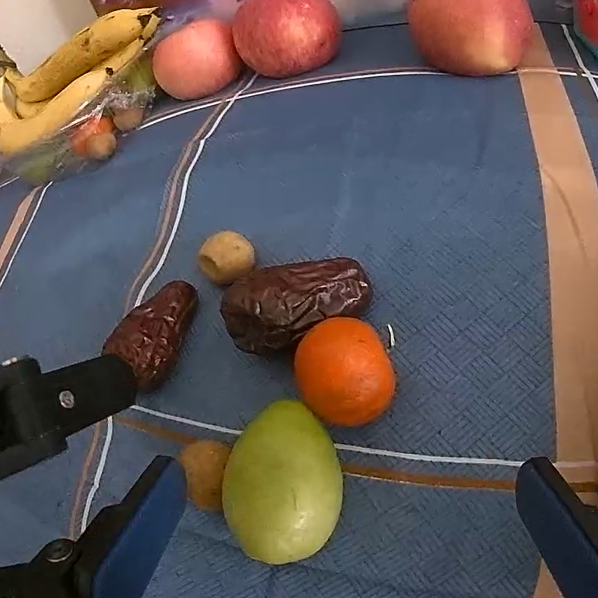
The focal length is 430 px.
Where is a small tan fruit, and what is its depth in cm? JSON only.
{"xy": [206, 472], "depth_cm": 13.2}
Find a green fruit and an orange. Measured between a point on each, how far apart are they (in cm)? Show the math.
Green fruit: at (282, 482), depth ≈ 11.5 cm
Orange: at (345, 371), depth ≈ 12.5 cm
Difference across the image ≈ 3.6 cm
Depth difference = 12.5 − 11.5 = 1.0 cm
Straight-line distance = √(difference across the image² + depth difference²) = √(3.6² + 1.0²) = 3.7 cm
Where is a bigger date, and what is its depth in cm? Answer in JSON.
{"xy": [296, 305], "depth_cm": 14.3}
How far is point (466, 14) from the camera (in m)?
0.167
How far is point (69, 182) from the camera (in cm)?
28.2
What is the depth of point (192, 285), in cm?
18.3
